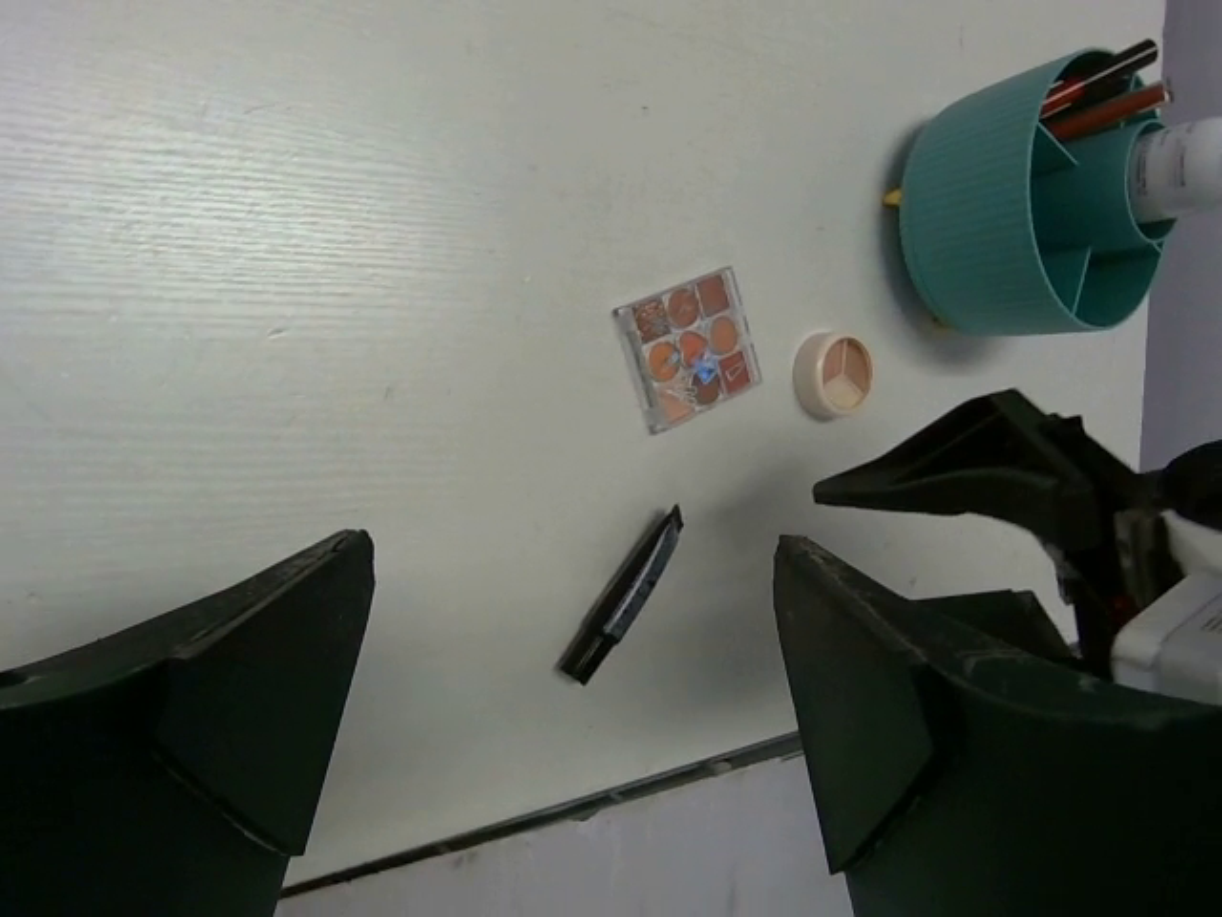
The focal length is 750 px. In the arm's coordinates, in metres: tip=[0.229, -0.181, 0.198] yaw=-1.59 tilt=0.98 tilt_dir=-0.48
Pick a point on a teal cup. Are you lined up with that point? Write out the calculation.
Teal cup: pixel (1024, 239)
Going straight down, the gripper lands at: (338, 489)
Gap right in the image ≈ 0.313 m
Gap up in the image ≈ 0.120 m
Image right, in the arm's axes = (cos(yaw), sin(yaw)) = (cos(-1.59), sin(-1.59)) = (-0.019, -1.000)
Image up, in the arm's axes = (-sin(yaw), cos(yaw)) = (1.000, -0.019)
Move = gap right × image right + gap up × image up = 0.313 × (-0.019, -1.000) + 0.120 × (1.000, -0.019) = (0.114, -0.315) m
Goal = tip + move = (0.229, -0.181) + (0.114, -0.315) = (0.343, -0.496) m
Length of the move = √(0.114² + (-0.315)²) = 0.335 m
Lined up (within 0.02 m)? 0.335 ≥ 0.02, so no
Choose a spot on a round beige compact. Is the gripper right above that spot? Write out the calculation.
Round beige compact: pixel (833, 367)
Going straight down, the gripper lands at: (338, 489)
Gap right in the image ≈ 0.268 m
Gap up in the image ≈ 0.059 m
Image right, in the arm's axes = (cos(yaw), sin(yaw)) = (cos(-1.59), sin(-1.59)) = (-0.019, -1.000)
Image up, in the arm's axes = (-sin(yaw), cos(yaw)) = (1.000, -0.019)
Move = gap right × image right + gap up × image up = 0.268 × (-0.019, -1.000) + 0.059 × (1.000, -0.019) = (0.054, -0.269) m
Goal = tip + move = (0.229, -0.181) + (0.054, -0.269) = (0.283, -0.450) m
Length of the move = √(0.054² + (-0.269)²) = 0.274 m
Lined up (within 0.02 m)? 0.274 ≥ 0.02, so no
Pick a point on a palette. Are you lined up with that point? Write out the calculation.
Palette: pixel (684, 335)
Going straight down, the gripper lands at: (338, 489)
Gap right in the image ≈ 0.171 m
Gap up in the image ≈ 0.072 m
Image right, in the arm's axes = (cos(yaw), sin(yaw)) = (cos(-1.59), sin(-1.59)) = (-0.019, -1.000)
Image up, in the arm's axes = (-sin(yaw), cos(yaw)) = (1.000, -0.019)
Move = gap right × image right + gap up × image up = 0.171 × (-0.019, -1.000) + 0.072 × (1.000, -0.019) = (0.069, -0.172) m
Goal = tip + move = (0.229, -0.181) + (0.069, -0.172) = (0.298, -0.353) m
Length of the move = √(0.069² + (-0.172)²) = 0.185 m
Lined up (within 0.02 m)? 0.185 ≥ 0.02, so no
